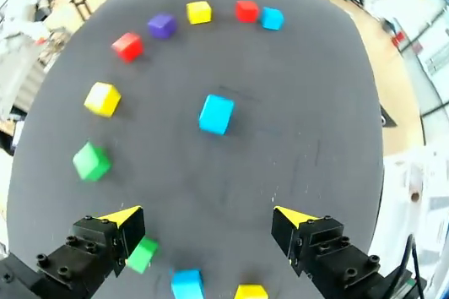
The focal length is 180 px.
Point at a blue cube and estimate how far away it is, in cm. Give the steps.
Location: (216, 115)
Opposite edges: (210, 132), (222, 96)
Apparent span = √((222 - 210)² + (132 - 96)²) = 38 px
Actual span ≈ 4.1 cm
Depth = focal length · actual span / apparent span = 180 · 4.1 / 38 = 19.4 cm
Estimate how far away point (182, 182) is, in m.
0.196
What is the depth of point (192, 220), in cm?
18.8
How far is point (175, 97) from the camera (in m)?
0.217
